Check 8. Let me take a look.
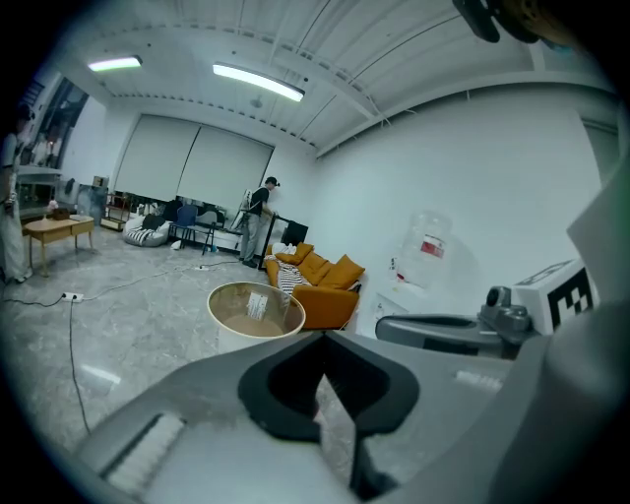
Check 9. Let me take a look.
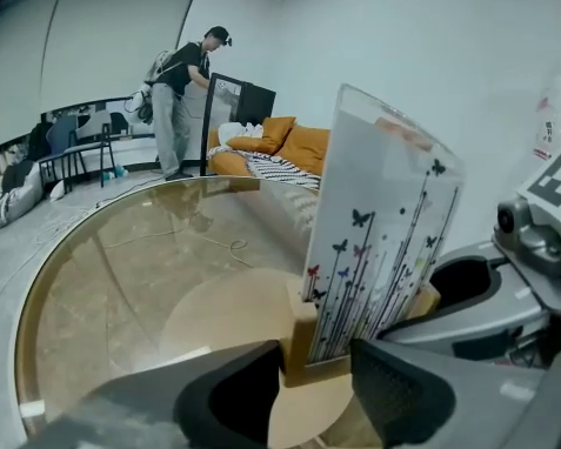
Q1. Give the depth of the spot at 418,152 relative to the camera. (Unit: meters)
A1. 0.06

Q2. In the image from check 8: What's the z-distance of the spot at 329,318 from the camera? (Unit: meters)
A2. 1.28

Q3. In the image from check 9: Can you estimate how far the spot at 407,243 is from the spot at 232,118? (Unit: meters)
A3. 2.09

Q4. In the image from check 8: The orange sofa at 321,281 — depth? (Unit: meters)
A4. 1.61

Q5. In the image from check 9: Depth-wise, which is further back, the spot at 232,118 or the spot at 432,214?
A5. spot at 232,118

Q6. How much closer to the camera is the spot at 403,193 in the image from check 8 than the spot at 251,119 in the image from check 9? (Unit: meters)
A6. 0.63

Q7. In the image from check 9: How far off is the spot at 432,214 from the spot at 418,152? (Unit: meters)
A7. 0.03

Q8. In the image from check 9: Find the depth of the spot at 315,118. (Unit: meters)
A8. 1.34

